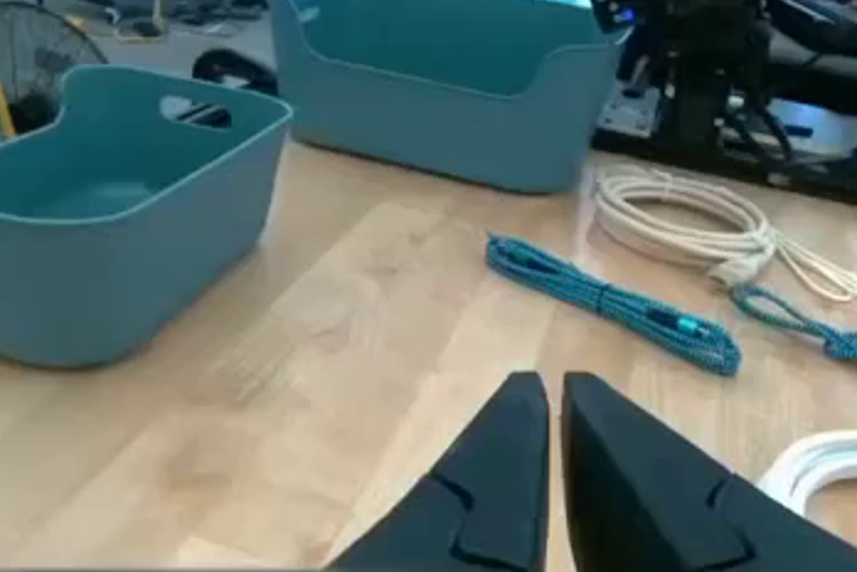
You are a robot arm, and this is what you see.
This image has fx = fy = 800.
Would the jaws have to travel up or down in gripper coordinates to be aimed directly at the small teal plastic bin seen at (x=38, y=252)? down
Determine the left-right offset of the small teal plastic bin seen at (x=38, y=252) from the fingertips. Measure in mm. 180 mm to the left
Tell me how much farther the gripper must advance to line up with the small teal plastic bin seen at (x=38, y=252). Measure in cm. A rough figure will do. 19 cm
